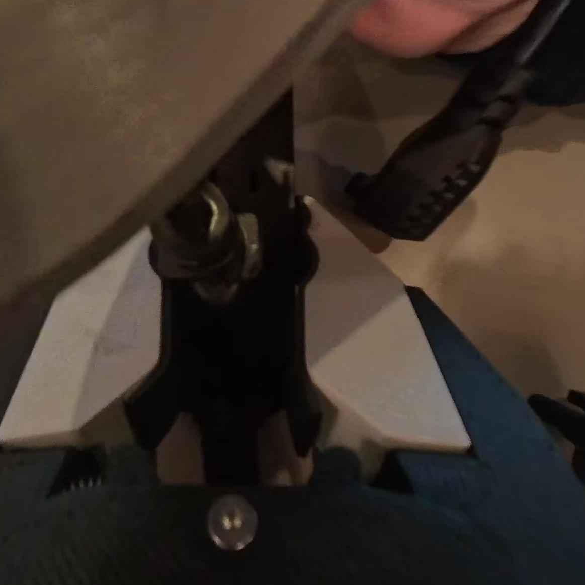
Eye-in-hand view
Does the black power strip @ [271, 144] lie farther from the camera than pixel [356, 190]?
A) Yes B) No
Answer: B) No
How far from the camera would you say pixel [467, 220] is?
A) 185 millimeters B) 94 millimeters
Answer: A) 185 millimeters
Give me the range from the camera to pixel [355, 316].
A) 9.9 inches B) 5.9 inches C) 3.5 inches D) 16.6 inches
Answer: C) 3.5 inches
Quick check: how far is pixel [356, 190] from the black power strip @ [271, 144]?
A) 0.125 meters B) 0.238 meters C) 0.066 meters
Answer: C) 0.066 meters
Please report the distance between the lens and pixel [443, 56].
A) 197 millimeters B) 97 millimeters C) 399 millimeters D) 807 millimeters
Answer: A) 197 millimeters
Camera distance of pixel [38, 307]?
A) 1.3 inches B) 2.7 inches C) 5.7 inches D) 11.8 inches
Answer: A) 1.3 inches
